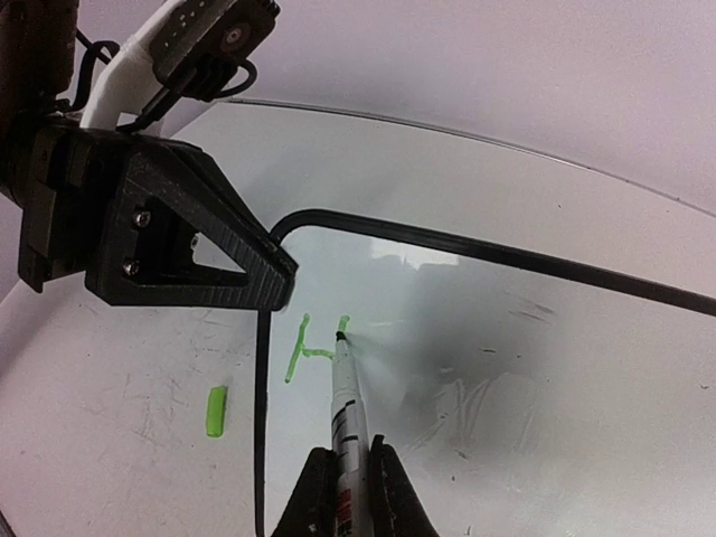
(1) How far into the scene is point 623,405, counting from the camera?
Solution: 108 mm.
(2) How far into the scene is point 137,37, counting from the camera?
Solution: 115 mm.
(3) How far into the scene is point 553,275, counting from the camera?
Solution: 110 mm.
(4) How far into the scene is point 303,317, counting from the camera?
Solution: 143 mm.
(5) How far into the scene is point 660,234, counting from the camera?
Solution: 362 mm.
(6) How far into the scene is point 472,336, counting from the camera?
Solution: 124 mm.
